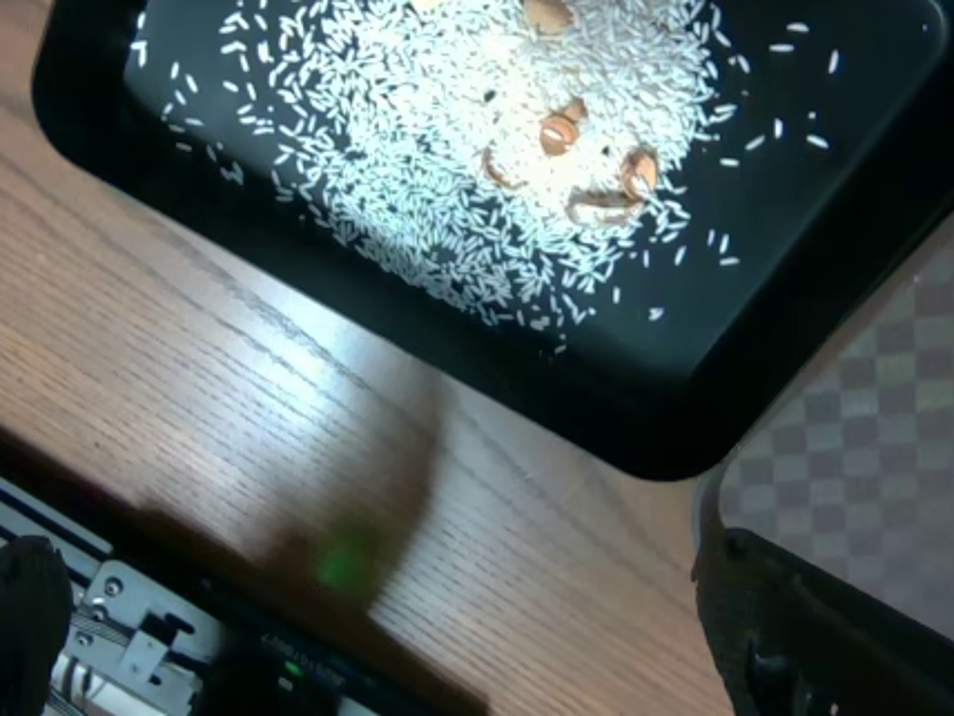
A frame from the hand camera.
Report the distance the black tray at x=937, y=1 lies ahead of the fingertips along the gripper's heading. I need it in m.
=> 0.171 meters
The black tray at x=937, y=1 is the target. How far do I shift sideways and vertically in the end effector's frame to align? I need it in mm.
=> 174 millimeters right / 62 millimeters up
